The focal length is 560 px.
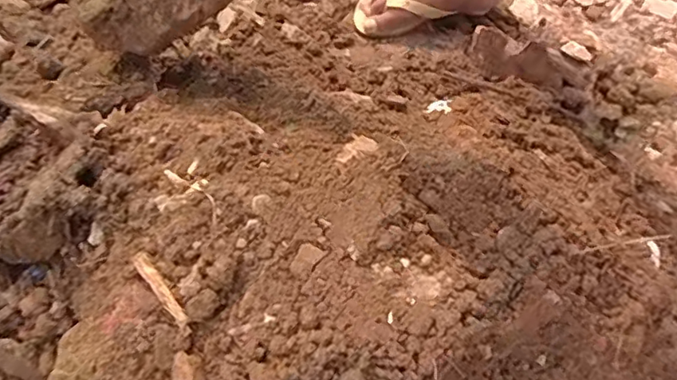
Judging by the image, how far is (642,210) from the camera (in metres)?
0.63

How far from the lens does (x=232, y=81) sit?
682 mm

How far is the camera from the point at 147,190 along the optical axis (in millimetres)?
513

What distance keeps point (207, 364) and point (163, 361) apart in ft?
0.12

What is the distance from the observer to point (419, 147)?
58.6 centimetres

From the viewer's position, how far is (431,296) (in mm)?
453

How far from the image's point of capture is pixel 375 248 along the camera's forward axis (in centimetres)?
46.0

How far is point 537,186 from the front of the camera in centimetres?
53.9

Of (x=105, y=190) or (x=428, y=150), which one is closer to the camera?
(x=105, y=190)

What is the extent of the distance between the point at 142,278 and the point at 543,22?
0.73 metres

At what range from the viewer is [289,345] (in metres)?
0.43

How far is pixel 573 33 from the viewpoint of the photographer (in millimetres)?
910

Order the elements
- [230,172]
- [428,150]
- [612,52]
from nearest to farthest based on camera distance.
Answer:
[230,172] → [428,150] → [612,52]

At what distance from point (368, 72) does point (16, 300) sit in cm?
48.8

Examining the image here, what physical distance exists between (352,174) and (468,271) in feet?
0.41

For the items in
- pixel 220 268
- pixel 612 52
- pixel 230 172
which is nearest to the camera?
pixel 220 268

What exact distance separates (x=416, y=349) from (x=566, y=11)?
0.74 metres

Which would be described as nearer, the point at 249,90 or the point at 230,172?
the point at 230,172

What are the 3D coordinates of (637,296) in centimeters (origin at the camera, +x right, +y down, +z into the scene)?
(27.4, 9.7, 53.5)

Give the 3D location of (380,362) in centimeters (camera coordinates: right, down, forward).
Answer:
(3.1, 12.8, 42.9)

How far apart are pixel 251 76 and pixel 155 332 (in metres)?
0.35

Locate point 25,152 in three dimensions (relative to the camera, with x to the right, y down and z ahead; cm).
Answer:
(-34.3, -4.1, 59.1)

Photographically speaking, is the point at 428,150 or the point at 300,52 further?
the point at 300,52
